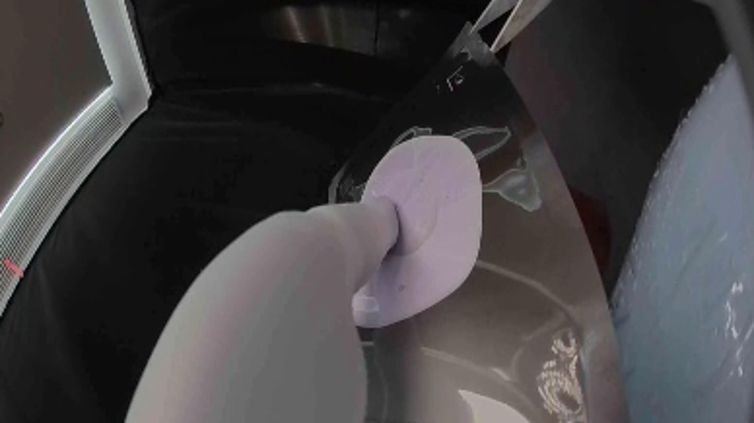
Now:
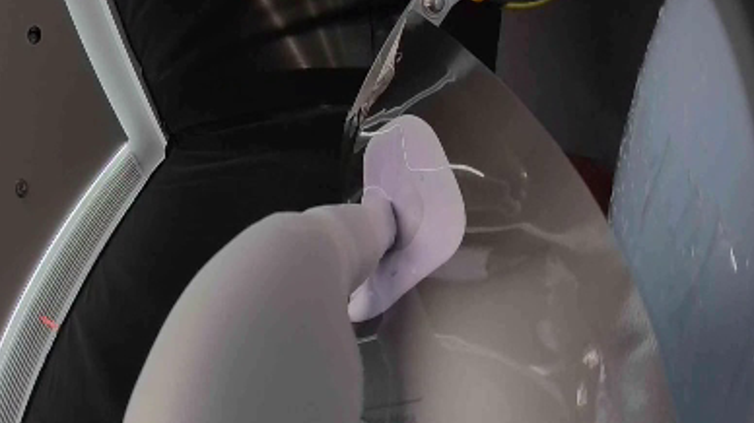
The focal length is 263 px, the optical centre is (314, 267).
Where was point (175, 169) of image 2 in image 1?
[157, 122]
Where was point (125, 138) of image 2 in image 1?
[108, 81]
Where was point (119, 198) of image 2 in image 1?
[96, 144]
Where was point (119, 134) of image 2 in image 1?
[103, 76]
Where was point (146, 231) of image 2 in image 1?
[120, 182]
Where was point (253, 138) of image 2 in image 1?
[240, 104]
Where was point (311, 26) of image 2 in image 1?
[315, 1]
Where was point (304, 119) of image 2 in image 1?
[294, 94]
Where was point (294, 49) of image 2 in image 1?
[293, 21]
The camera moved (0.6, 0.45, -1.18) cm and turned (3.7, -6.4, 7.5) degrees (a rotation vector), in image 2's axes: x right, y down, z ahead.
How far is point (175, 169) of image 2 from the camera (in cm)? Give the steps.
In image 1: (157, 122)
Lens distortion: too large to triangulate
Estimated depth ≈ 130.1 cm
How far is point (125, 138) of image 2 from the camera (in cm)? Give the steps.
In image 1: (108, 81)
Lens distortion: too large to triangulate
Estimated depth ≈ 114.8 cm
